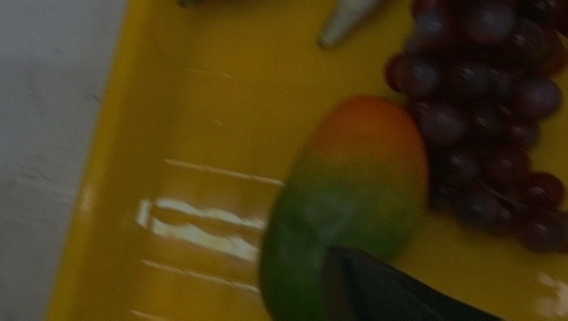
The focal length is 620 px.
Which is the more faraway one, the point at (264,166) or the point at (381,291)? The point at (264,166) is the farther one.
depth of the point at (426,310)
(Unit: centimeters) It's roughly 10.3 cm from the lens.
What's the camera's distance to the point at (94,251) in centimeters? Close to 27.9 cm.
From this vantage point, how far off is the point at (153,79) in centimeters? Around 31.5 cm.
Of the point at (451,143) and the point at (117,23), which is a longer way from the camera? The point at (117,23).
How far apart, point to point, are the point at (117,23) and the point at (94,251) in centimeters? My estimate is 15.1 cm.
